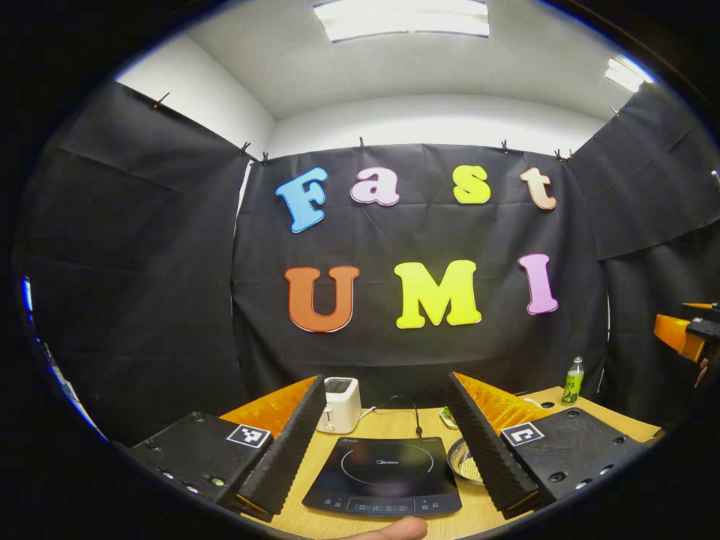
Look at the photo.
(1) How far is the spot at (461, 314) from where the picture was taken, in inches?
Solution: About 37.1 in.
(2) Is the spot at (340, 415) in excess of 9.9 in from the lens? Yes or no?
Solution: Yes.
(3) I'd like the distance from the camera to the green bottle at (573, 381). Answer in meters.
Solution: About 0.486 m.
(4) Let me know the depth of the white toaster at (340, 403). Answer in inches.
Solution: About 22.8 in.
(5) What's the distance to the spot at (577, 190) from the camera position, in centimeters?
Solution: About 97.9 cm.
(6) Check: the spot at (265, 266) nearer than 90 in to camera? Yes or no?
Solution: Yes.
